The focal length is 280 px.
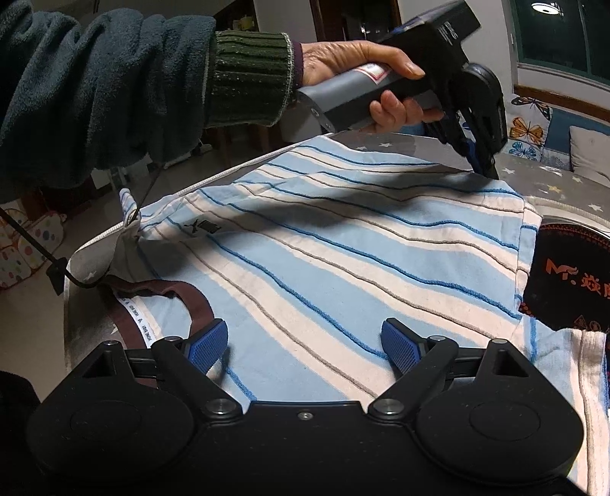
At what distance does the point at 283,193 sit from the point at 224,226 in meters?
0.091

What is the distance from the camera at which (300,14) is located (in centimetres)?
195.6

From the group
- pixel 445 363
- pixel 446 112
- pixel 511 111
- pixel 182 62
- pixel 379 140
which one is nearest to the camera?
pixel 445 363

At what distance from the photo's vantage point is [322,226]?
26.6 cm

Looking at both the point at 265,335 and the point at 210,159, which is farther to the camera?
the point at 210,159

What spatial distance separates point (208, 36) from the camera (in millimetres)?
139

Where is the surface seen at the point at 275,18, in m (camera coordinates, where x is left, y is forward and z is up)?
(0.314, 2.139, 2.402)

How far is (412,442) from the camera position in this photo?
0.045 metres

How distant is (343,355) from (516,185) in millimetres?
342

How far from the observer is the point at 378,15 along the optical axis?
9.012ft

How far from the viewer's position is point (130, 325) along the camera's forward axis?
198 millimetres

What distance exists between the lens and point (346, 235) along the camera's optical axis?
247 mm

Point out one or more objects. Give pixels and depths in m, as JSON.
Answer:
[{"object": "striped shirt", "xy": [342, 244], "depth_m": 0.237}]

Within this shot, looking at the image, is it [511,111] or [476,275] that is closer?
[476,275]

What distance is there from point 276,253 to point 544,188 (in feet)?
1.227

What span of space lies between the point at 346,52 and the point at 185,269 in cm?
23.1

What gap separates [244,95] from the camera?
0.564 feet

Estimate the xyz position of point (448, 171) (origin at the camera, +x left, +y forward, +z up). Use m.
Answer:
(-0.162, 0.286, 0.095)
